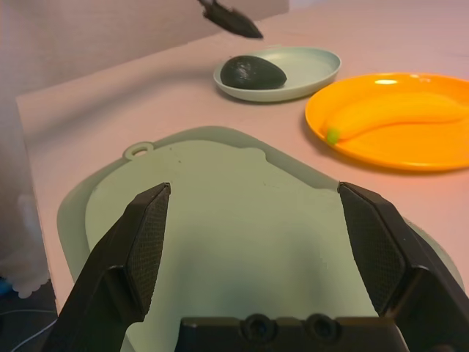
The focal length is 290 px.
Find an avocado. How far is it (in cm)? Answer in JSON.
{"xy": [243, 72], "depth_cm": 43.6}
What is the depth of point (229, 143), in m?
0.341
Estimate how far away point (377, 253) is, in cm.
9.3
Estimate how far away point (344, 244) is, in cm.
20.9
